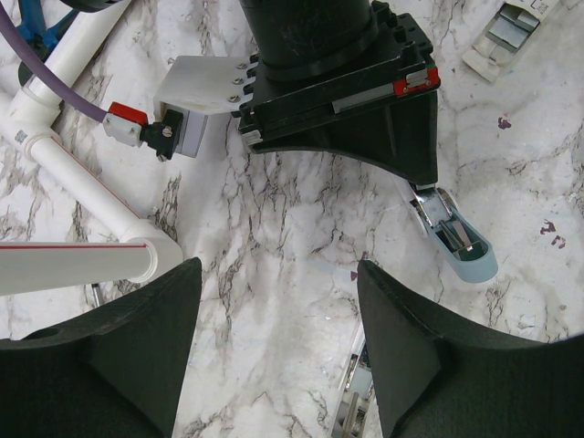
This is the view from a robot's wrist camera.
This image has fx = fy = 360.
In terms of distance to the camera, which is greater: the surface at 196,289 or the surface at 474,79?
The surface at 474,79

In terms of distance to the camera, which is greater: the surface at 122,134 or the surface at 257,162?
The surface at 257,162

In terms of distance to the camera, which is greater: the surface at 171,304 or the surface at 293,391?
The surface at 293,391

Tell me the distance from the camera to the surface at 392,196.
About 26.9 cm

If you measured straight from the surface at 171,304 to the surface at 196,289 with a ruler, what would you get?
About 2.9 cm

